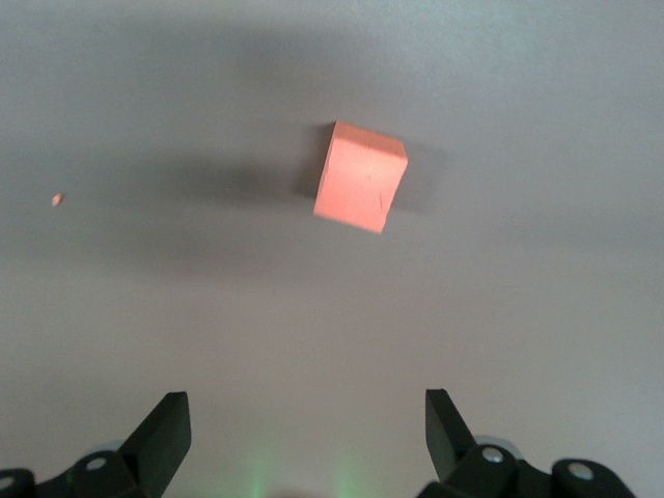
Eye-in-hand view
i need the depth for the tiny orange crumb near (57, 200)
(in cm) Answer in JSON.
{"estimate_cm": 39.7}
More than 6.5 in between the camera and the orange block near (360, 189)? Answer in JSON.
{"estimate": true}
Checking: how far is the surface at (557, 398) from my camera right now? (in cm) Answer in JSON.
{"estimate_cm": 49.0}
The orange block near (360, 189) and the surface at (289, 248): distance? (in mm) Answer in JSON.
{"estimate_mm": 127}
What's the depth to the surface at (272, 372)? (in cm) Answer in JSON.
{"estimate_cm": 49.5}
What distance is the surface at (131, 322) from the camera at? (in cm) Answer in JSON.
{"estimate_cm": 46.9}
